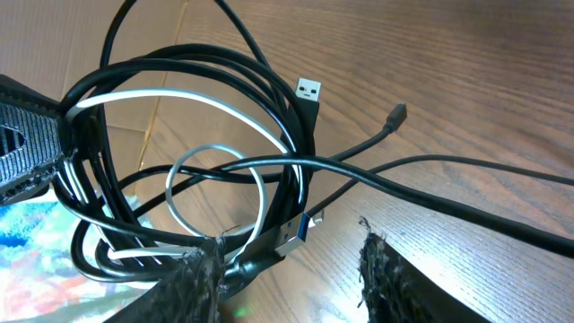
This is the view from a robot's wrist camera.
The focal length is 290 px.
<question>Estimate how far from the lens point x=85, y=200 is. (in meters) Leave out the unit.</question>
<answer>0.127</answer>
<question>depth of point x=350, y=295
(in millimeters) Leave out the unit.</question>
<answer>338</answer>
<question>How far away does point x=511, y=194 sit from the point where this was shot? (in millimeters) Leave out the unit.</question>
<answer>241</answer>
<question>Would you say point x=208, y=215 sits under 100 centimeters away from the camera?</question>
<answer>yes</answer>
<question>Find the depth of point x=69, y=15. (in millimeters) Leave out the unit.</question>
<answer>647</answer>
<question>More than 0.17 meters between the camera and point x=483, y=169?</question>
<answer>yes</answer>
